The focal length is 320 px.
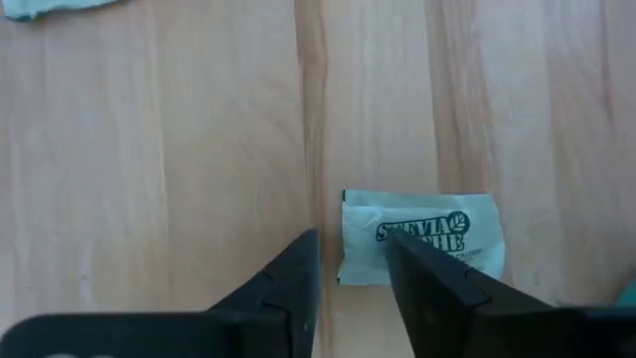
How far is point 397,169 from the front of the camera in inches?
3.93

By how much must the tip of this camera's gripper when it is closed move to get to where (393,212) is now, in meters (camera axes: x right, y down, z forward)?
(0.012, -0.010, -0.010)

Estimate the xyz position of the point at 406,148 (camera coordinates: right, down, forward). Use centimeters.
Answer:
(2.7, -1.1, 10.0)

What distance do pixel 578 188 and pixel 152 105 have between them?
13.8 centimetres

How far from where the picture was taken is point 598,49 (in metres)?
0.107

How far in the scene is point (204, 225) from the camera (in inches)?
3.69

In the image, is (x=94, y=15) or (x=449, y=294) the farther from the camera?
(x=94, y=15)

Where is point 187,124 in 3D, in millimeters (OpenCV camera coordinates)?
(-38, -17, 92)

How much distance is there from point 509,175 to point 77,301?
13.6 cm

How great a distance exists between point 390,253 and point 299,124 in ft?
0.158

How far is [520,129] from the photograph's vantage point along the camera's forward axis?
0.104 metres

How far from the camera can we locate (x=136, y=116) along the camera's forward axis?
3.58 inches

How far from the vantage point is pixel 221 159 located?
3.69 inches

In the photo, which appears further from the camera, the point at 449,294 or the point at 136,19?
the point at 136,19

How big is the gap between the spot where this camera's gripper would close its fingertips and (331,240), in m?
0.013

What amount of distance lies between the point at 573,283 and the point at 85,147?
15.9 centimetres

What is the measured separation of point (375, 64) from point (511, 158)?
54mm

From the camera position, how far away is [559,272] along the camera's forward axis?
0.352ft

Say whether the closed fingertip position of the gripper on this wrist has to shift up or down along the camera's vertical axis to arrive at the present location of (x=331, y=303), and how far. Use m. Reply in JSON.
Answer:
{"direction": "down", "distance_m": 0.018}

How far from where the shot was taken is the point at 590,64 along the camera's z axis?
0.106 metres

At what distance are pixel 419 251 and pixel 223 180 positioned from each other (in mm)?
59

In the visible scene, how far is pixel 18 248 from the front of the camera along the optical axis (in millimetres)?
88

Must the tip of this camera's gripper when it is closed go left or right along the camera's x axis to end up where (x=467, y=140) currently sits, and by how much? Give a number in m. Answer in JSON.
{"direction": "right", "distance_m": 0.037}

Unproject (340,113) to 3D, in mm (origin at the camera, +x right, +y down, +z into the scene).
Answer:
(6, -21, 97)
